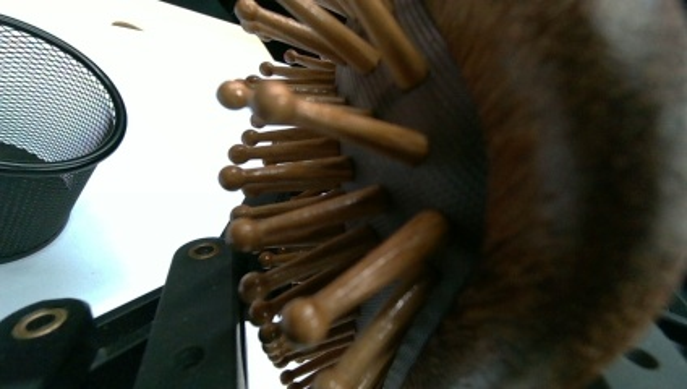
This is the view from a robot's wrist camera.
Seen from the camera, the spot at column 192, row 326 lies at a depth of 6.4 cm.
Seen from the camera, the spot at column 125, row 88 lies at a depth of 32.1 cm.
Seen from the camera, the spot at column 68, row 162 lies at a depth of 15.2 cm.
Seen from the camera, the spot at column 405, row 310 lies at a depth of 6.2 cm.
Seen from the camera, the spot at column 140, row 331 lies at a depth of 7.3 cm.
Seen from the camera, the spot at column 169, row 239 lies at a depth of 27.3 cm.
